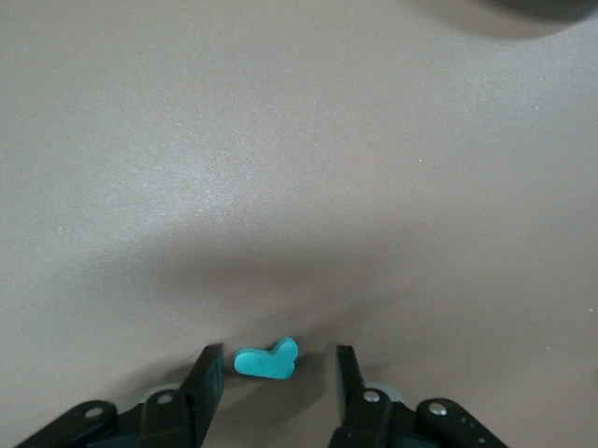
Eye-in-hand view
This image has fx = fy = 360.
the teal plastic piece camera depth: 153 millimeters
